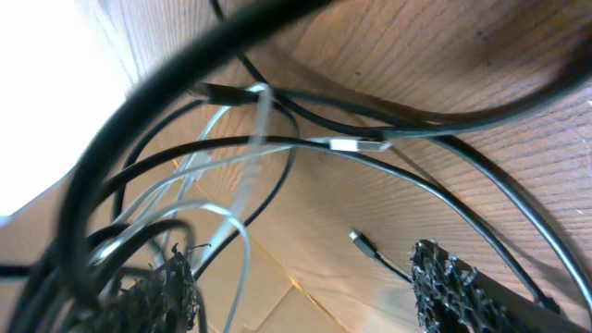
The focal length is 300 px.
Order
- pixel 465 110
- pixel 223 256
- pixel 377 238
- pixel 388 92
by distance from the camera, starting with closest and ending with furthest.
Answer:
pixel 465 110 < pixel 388 92 < pixel 377 238 < pixel 223 256

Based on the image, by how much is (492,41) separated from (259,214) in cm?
45.5

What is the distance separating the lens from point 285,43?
0.161 metres

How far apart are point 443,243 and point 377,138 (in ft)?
0.298

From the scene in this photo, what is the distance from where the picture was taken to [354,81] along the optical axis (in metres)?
0.145

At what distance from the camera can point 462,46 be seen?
9.9 centimetres

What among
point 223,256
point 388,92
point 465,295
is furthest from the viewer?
point 223,256

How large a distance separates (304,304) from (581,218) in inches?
31.07

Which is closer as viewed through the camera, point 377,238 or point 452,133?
point 452,133

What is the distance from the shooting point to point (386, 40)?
11.7 centimetres

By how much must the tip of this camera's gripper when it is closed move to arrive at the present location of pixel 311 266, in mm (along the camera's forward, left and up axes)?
(442, -33, -147)

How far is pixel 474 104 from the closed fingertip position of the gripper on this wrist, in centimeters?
9.0

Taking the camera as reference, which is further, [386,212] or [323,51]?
[386,212]

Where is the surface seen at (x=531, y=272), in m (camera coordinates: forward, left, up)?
(0.151, -0.121, -0.055)

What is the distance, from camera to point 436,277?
7.9 centimetres

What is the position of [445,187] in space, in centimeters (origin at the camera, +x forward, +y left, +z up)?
(15.2, -7.7, -1.1)

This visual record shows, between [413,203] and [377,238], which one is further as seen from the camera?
[377,238]

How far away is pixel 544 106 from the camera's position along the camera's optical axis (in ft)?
0.309

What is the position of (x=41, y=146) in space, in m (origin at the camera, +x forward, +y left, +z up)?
(0.595, 0.505, 0.037)

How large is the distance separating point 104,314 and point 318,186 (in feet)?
0.689

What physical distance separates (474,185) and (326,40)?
0.096m

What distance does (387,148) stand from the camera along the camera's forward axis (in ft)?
0.529

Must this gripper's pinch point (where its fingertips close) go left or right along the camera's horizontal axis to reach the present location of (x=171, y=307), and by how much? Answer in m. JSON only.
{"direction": "left", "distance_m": 0.034}

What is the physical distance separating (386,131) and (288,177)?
166 millimetres

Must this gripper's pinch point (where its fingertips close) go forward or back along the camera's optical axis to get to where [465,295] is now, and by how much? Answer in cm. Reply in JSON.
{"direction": "back", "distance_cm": 2.5}

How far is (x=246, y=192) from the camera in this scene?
1.552ft

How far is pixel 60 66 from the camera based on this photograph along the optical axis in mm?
482
